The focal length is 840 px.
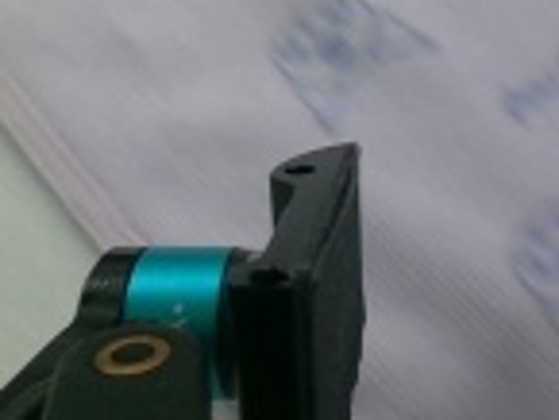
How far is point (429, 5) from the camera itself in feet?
0.529

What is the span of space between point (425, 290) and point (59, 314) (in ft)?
0.184

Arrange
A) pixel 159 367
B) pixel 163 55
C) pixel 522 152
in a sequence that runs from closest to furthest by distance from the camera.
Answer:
pixel 159 367 < pixel 522 152 < pixel 163 55

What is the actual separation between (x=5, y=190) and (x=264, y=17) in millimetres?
56

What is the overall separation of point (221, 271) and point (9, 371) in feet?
0.206

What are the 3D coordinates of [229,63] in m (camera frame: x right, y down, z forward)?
(-0.009, -0.027, 0.159)

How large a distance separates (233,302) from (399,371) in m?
0.057

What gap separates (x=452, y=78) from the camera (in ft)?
0.496

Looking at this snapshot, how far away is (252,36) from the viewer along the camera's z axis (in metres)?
0.162

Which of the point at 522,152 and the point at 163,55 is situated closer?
the point at 522,152

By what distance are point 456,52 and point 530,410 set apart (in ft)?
0.228

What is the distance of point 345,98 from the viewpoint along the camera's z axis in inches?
5.97

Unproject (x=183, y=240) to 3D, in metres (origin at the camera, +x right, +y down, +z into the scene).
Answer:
(-0.015, 0.005, 0.140)

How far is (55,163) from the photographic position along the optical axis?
152mm

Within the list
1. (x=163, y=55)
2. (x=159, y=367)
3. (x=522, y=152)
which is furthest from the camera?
(x=163, y=55)

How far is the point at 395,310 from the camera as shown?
0.129 metres

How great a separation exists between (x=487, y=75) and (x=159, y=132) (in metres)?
0.060

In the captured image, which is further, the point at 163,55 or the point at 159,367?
the point at 163,55

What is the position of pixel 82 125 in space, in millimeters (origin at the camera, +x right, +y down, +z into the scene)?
(-33, -15, 155)

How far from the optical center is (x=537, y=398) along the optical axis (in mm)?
119

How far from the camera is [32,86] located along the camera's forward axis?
0.161m

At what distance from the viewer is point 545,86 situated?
0.148 metres
